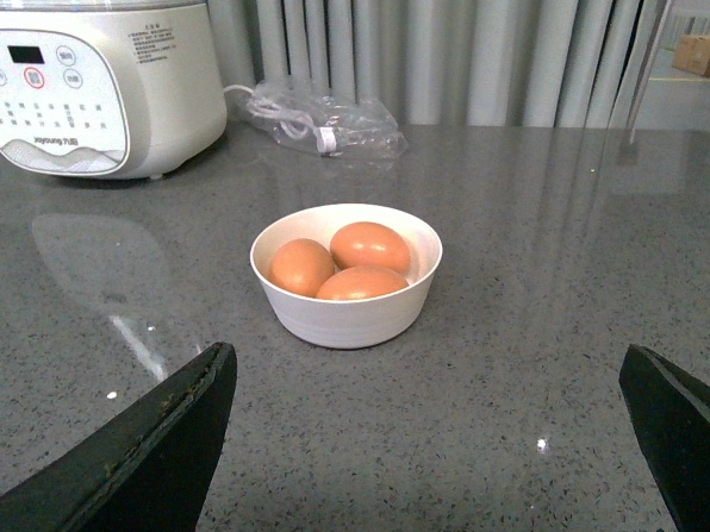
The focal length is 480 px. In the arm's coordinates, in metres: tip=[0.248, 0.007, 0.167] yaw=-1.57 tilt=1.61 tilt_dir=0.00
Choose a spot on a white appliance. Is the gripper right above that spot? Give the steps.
White appliance: at (112, 86)
Spot straight below the gripper: below the picture
Offset right in the picture ≈ -0.248 m
Offset up in the picture ≈ 0.360 m
Picture right, in the arm's axes = (cos(yaw), sin(yaw)) = (cos(-1.57), sin(-1.57)) = (0.001, -1.000)
Picture up, in the arm's axes = (-sin(yaw), cos(yaw)) = (1.000, 0.001)
Move = offset right · picture right + offset up · picture up = -0.248 · (0.001, -1.000) + 0.360 · (1.000, 0.001) = (0.360, 0.248) m
Target = tip + move = (0.248, 0.007) + (0.360, 0.248) = (0.608, 0.255) m
Distance to move = √(0.360² + 0.248²) = 0.437 m
Lined up (within 0.02 m)? 0.437 ≥ 0.02, so no
